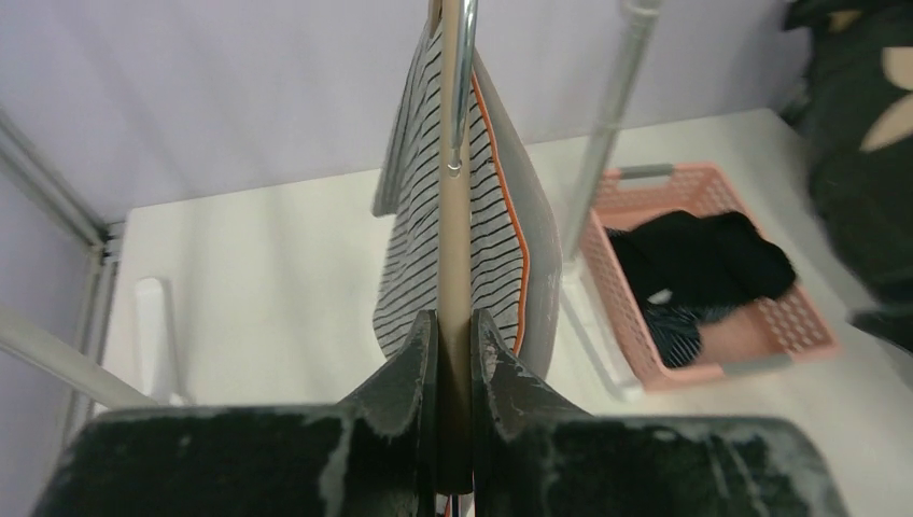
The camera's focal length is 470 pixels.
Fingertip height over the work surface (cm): 37.5
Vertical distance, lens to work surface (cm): 50.8
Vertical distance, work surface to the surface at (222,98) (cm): 15.2
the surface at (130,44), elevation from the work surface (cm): 23.0
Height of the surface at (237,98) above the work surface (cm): 14.9
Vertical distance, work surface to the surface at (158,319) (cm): 2.2
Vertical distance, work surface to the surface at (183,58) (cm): 20.7
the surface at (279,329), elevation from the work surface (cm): 0.0
